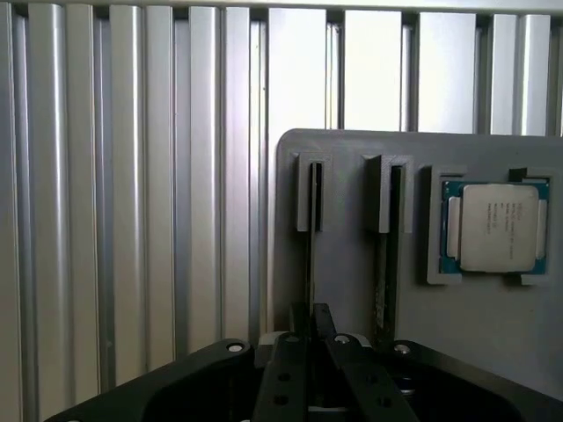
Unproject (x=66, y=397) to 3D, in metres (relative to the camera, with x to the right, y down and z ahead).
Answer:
(-0.113, 0.096, 0.180)

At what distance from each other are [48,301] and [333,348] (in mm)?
156

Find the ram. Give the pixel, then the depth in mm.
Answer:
(310, 255), 165 mm

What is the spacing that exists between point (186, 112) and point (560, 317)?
0.22 m

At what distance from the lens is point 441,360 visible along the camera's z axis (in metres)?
0.10

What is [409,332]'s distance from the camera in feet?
0.58

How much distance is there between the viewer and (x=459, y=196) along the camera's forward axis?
0.534 feet

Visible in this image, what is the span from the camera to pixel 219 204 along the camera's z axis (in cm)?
18.2

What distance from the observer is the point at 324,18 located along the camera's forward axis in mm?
180

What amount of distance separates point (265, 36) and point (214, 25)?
0.03 metres

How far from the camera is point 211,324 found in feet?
0.60

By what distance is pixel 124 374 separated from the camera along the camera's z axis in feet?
0.59

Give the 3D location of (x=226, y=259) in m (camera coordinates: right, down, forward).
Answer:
(-0.028, 0.023, 0.182)

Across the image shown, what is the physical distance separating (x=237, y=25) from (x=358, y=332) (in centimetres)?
17.0

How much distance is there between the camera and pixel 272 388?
0.263 ft

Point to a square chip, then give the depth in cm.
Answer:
(494, 227), 16.2 cm
